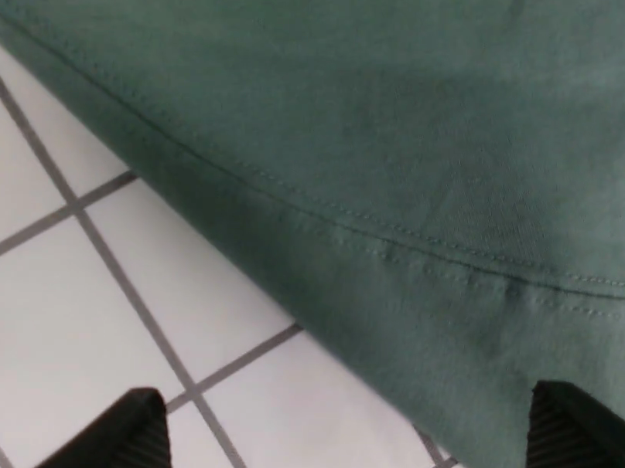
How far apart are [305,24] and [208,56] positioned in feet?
0.077

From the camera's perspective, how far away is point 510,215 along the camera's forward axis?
0.172 meters

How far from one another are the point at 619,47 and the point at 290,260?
3.77 inches

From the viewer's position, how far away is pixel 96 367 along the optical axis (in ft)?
0.545

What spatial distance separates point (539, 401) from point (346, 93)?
0.085 metres

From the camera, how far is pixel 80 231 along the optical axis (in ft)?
0.535

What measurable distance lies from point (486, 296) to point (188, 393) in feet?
0.251

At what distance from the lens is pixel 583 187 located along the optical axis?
17.3 centimetres

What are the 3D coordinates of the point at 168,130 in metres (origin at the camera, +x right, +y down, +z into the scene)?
(-0.032, -0.023, 0.159)

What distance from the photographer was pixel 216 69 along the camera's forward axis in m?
0.160

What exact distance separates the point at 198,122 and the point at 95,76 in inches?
0.96

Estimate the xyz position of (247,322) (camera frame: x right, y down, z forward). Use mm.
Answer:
(-16, 21, 169)

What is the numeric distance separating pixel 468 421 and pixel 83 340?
0.096 metres

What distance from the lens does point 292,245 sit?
0.542 feet

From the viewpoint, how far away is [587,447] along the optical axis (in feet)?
0.306

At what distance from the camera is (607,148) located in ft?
0.569

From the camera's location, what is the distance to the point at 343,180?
165 mm

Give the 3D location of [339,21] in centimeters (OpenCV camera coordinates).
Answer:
(0.6, -4.9, 16.3)
